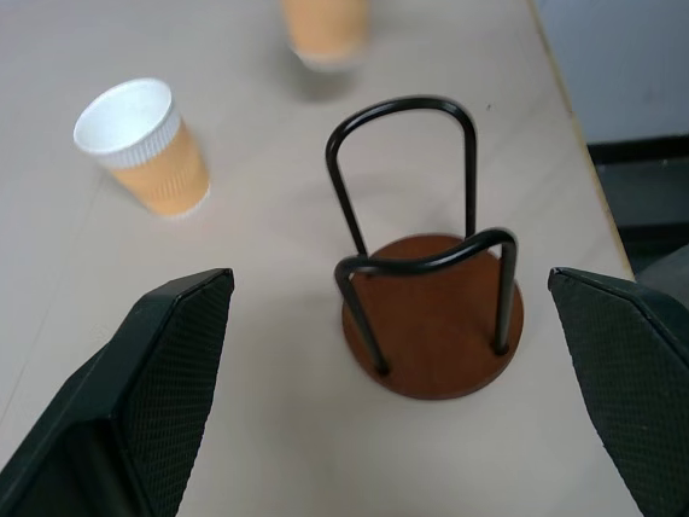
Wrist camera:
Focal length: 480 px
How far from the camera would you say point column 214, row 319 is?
9.1 cm

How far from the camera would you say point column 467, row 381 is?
24.8 cm

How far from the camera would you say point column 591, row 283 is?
8.9 cm

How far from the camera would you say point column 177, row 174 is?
34.2 cm

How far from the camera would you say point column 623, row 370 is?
7.9 cm

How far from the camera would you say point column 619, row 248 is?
27.9 cm

